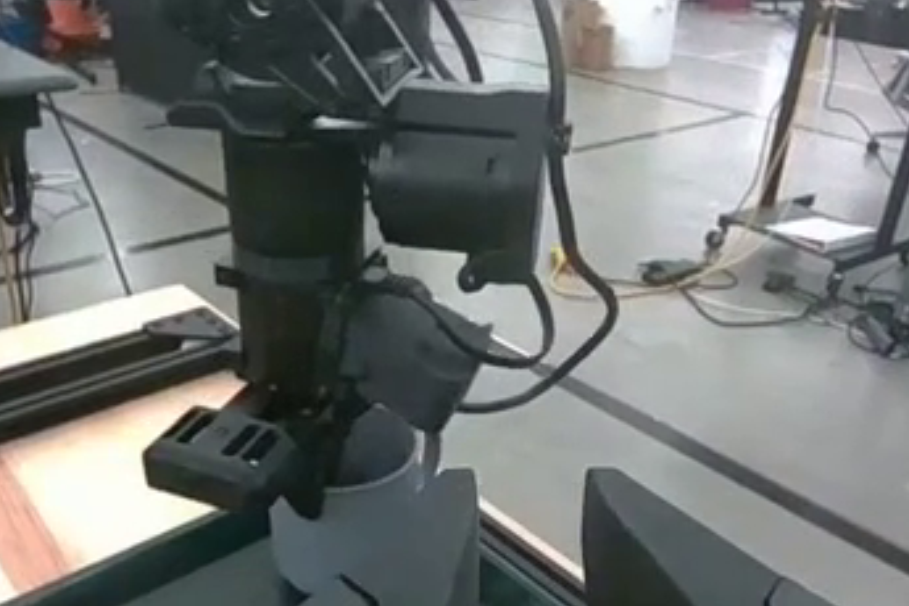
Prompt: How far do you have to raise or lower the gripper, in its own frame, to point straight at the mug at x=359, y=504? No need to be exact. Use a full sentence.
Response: The up/down move of the end effector in its own frame that lines it up with the mug at x=359, y=504 is 17 centimetres down.

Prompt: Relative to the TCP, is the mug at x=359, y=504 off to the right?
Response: no

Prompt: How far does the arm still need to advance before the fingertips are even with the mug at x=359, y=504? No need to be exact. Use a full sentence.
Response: The forward offset of the mug at x=359, y=504 from the gripper's fingertips along the gripper's axis is 30 centimetres.

